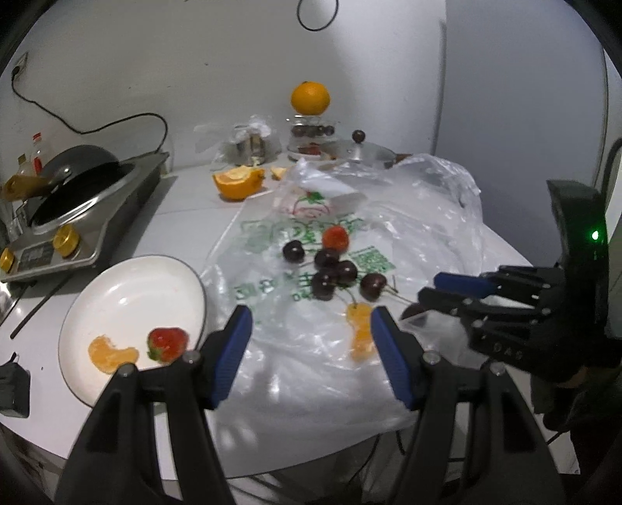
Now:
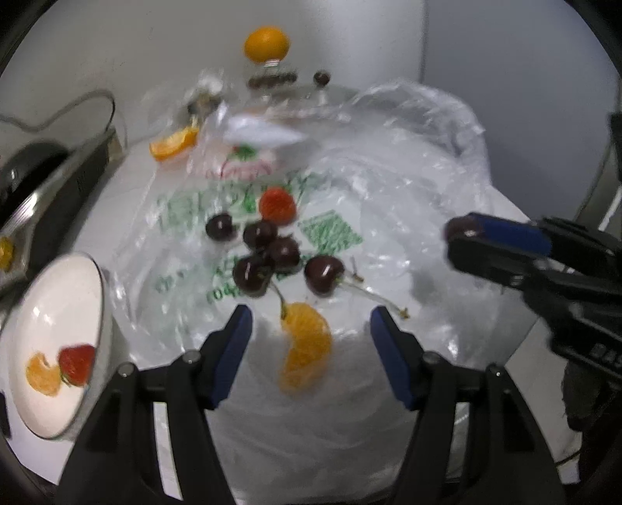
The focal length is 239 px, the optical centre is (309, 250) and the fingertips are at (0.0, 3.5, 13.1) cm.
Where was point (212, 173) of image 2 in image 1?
[287, 210]
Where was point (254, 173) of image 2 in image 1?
[317, 213]
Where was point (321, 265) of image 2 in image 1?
[373, 280]
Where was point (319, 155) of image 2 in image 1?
[364, 204]
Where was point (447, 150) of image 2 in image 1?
[455, 205]
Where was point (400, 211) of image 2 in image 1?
[422, 247]
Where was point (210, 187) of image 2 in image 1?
[281, 220]
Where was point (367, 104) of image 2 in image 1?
[402, 170]
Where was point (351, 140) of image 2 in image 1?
[389, 195]
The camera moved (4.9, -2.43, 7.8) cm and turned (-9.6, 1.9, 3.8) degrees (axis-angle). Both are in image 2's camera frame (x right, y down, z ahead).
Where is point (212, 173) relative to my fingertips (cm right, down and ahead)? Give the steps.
In image 1: (287, 210)
Lens distortion: too large to triangulate
Depth by eye: about 20.5 cm
Right of the camera: about -9.3 cm
Down from the camera: about -7.4 cm
Offset = (right, down, depth) - fingertips = (-9.3, -7.4, 20.5) - (0.0, 3.5, 13.1) = (-9.3, -10.9, 7.4) cm
If I closed now, would that point be between the fingertips? no
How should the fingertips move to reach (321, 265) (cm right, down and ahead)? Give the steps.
In image 1: (373, 280)
Lens distortion: small
Corrected for the turn = (373, 280) rotated by (9.6, -1.9, -3.8) degrees = (365, 236)
Parallax in x = 365 - 321 = 44 px
Pixels from centre = 365 - 309 = 56 px
Depth = (focal length * move right - pixels from centre * move ahead) / parallax = (239 * 4.9 - 56 * 7.8) / 44 = (1171.1 - 436.8) / 44 = 734.3 / 44 = 16.7 cm
Right of the camera = (x - centre x) * depth / focal length = (321 - 309) * 16.7 / 239 = 0.8 cm
Down from the camera = (y - centre y) * depth / focal length = (265 - 250) * 16.7 / 239 = 1.0 cm
Offset = (right, down, depth) - fingertips = (0.8, 1.0, 16.7) - (0.0, 3.5, 13.1) = (0.8, -2.5, 3.6) cm
If I closed now, would that point be between the fingertips? no
